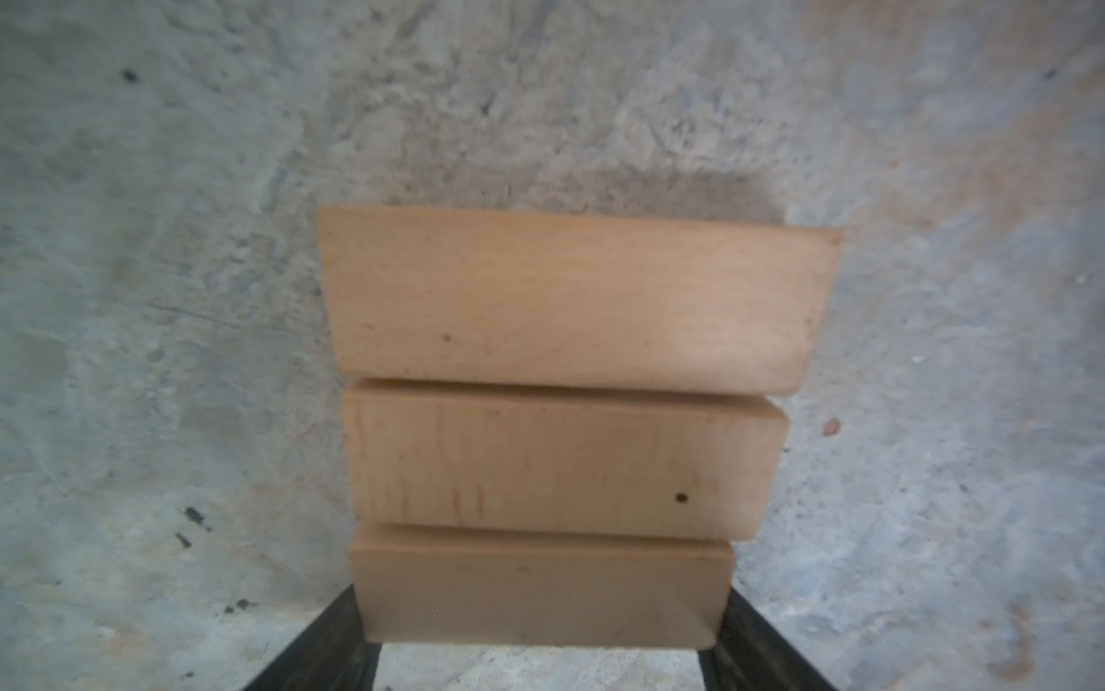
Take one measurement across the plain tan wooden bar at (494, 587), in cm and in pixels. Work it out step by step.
Real size ≈ 7.3 cm
Edges: (354, 583), (727, 594)
Size in pixels = √((727 - 354)² + (594 - 583)²) = 373 px
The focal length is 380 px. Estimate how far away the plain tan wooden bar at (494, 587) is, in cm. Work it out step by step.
Distance = focal length · real size / size in pixels = 380 · 7.3 / 373 = 7.4 cm
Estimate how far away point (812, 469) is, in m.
0.08
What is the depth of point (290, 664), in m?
0.06
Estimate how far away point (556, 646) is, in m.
0.08
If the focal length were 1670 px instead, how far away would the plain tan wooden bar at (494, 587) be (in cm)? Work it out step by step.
Distance = focal length · real size / size in pixels = 1670 · 7.3 / 373 = 32.7 cm
